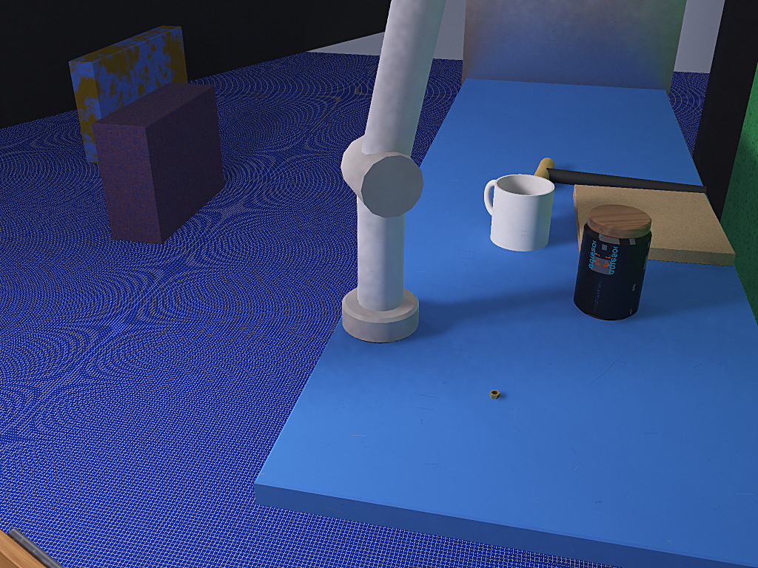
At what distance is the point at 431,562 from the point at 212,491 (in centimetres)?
51.9

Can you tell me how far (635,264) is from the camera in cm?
92.8

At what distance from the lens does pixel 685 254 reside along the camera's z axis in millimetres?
1105

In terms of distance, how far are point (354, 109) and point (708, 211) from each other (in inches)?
133.46

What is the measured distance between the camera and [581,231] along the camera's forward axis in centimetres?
115.4

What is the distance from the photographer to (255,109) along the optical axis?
4.421 meters

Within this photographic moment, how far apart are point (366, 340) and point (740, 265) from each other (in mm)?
1299

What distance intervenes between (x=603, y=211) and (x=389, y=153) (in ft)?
0.978

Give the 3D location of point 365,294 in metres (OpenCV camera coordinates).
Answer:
(-0.016, 0.013, 0.915)

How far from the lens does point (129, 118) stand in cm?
272.0

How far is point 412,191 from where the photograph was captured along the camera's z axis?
0.843 meters

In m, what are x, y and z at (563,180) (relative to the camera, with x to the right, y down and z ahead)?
(0.328, -0.183, 1.370)

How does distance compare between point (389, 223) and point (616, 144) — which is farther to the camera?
point (616, 144)

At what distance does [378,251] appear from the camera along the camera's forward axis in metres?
0.881

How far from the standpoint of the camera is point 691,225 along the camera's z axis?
117.5 cm

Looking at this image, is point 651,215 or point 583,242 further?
point 651,215

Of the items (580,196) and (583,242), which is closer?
(583,242)
